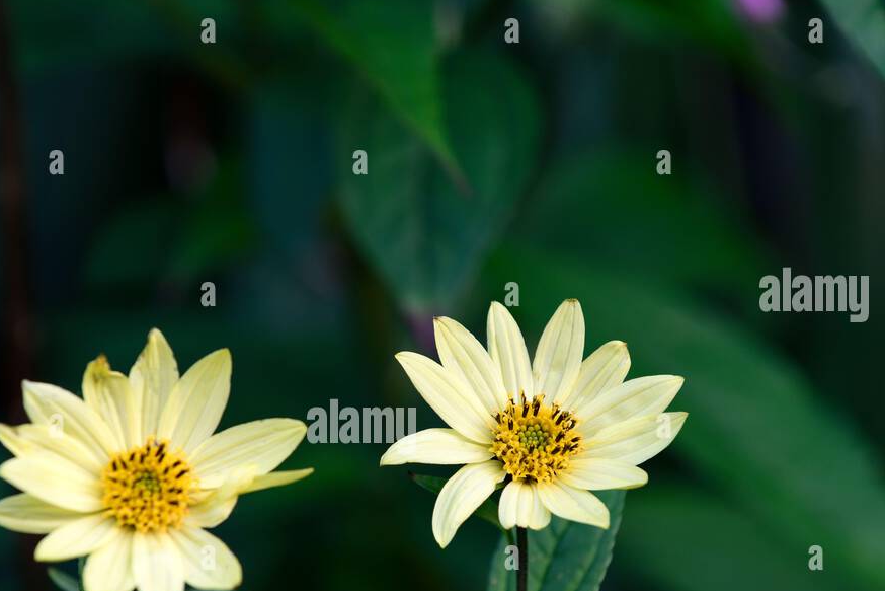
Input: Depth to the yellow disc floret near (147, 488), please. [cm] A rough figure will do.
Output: 38
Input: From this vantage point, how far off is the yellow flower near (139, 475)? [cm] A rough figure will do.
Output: 38
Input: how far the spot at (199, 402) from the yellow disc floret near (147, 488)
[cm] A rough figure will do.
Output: 2
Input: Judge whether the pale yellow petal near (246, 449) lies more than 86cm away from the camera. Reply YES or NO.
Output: NO
